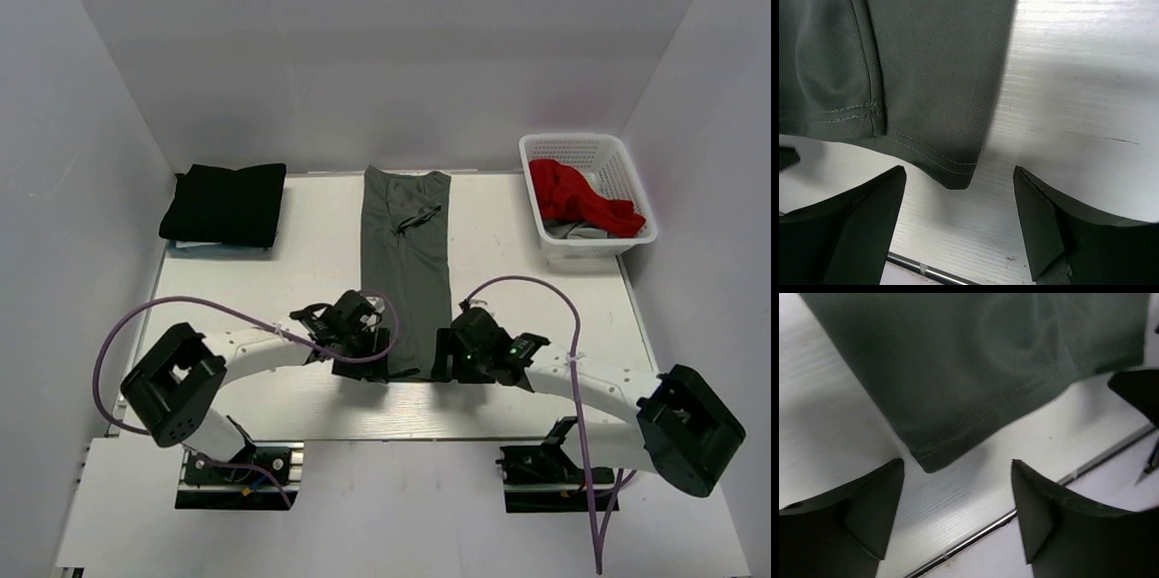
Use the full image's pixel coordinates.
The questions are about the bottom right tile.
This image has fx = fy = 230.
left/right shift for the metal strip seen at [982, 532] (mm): right 24
